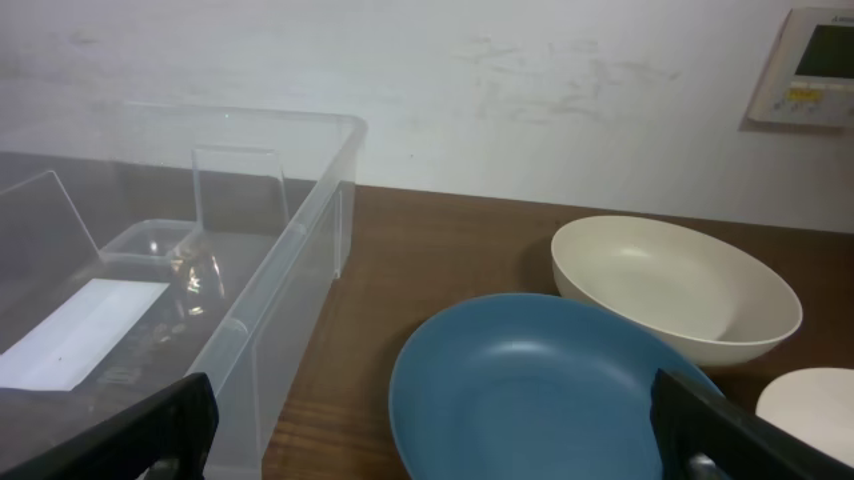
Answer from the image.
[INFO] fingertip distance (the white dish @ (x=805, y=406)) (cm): 33
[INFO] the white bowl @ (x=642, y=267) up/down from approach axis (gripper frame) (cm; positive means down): 15
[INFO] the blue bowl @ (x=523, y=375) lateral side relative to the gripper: right
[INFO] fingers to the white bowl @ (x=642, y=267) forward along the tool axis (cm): 34
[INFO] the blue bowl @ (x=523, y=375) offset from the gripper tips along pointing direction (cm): 18
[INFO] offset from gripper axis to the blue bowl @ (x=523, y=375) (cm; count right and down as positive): 7, 16
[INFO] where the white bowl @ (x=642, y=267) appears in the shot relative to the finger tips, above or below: above
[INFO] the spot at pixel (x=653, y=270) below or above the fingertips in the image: above
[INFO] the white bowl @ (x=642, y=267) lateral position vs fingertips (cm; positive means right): 24
